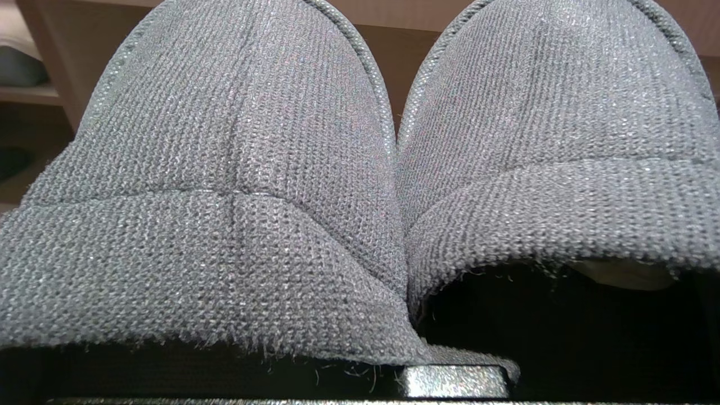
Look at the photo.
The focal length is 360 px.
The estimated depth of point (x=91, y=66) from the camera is 680 millimeters.
